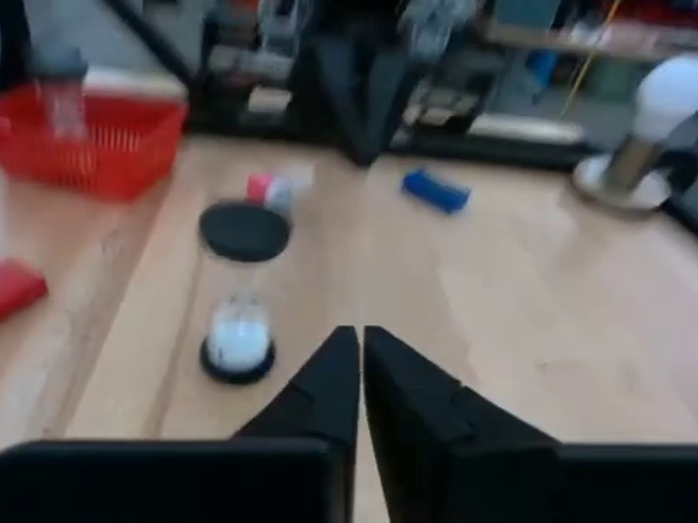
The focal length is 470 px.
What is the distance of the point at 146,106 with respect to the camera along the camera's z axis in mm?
449

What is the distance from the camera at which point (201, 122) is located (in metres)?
0.519

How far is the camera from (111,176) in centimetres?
37.8

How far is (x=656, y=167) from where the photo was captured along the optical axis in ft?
1.974

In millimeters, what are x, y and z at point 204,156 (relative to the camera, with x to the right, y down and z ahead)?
(-155, -113, 492)

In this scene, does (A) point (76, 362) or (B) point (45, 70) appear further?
(B) point (45, 70)

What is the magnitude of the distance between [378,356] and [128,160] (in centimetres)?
35.0

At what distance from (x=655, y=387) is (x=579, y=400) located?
0.209 ft

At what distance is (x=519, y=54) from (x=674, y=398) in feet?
7.481

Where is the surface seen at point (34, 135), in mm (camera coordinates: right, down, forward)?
(-257, -103, 361)

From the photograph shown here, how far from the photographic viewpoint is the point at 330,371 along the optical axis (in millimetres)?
79

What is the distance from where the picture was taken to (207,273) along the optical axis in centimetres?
34.2

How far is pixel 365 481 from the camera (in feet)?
0.784

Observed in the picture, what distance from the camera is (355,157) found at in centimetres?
24.3

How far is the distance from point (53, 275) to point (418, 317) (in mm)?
262

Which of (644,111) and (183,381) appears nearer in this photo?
(183,381)

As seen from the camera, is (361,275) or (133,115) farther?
(133,115)

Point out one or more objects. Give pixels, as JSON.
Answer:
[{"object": "small hourglass", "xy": [239, 291]}]
